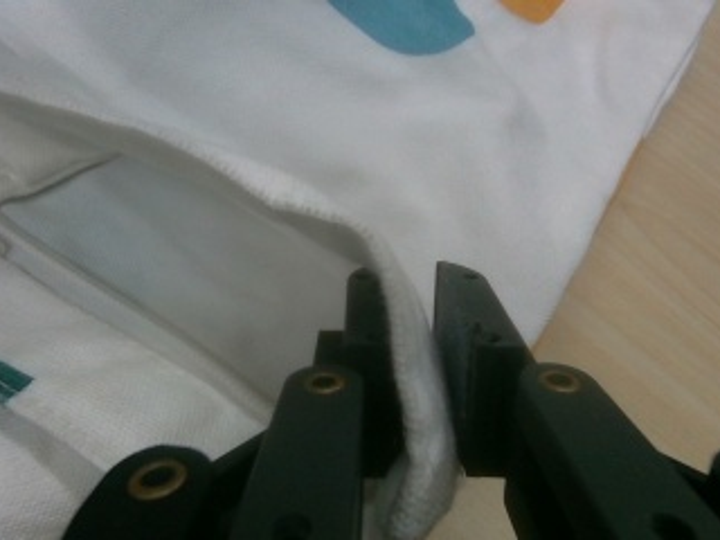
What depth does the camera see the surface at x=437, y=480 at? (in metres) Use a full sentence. In this image, the depth of the surface at x=437, y=480 is roughly 0.077 m.
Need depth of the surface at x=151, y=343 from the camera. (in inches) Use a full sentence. From the lens, the surface at x=151, y=343 is about 4.9 in away.
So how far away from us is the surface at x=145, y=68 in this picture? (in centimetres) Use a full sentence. The z-distance from the camera to the surface at x=145, y=68 is 16.6 cm.
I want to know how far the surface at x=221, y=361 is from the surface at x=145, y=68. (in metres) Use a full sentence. The actual distance between the surface at x=221, y=361 and the surface at x=145, y=68 is close to 0.107 m.
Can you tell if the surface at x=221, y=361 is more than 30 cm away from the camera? no
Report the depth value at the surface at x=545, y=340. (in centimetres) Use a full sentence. In this image, the depth of the surface at x=545, y=340 is roughly 16.3 cm.
